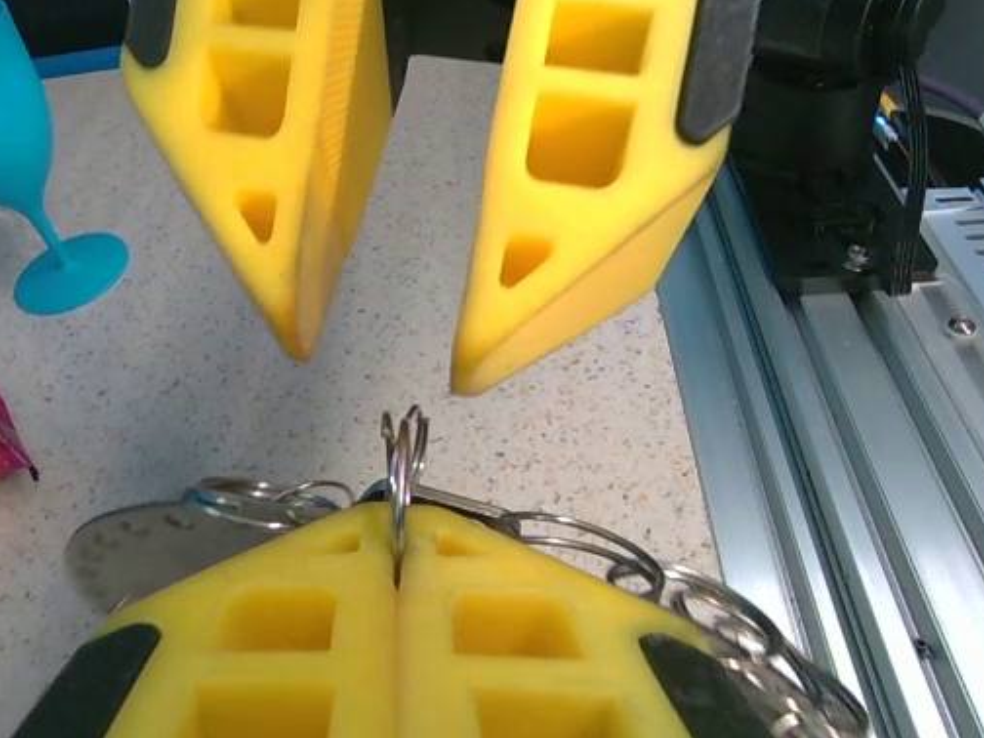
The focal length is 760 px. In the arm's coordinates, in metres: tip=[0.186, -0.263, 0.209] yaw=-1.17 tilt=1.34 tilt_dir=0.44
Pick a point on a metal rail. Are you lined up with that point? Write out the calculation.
Metal rail: pixel (860, 389)
Where the gripper would land if it went straight down: (398, 551)
Error right in the image: about 0.159 m
Error up in the image: about 0.163 m
Image right, in the arm's axes = (cos(yaw), sin(yaw)) = (cos(-1.17), sin(-1.17)) = (0.390, -0.921)
Image up, in the arm's axes = (-sin(yaw), cos(yaw)) = (0.921, 0.390)
Move = error right * image right + error up * image up = 0.159 * (0.390, -0.921) + 0.163 * (0.921, 0.390) = (0.212, -0.083) m
Goal = tip + move = (0.186, -0.263) + (0.212, -0.083) = (0.398, -0.346) m
Distance to move = sqrt(0.212^2 + (-0.083)^2) = 0.228 m
Lined up (within 0.02 m)? 0.228 >= 0.02, so no
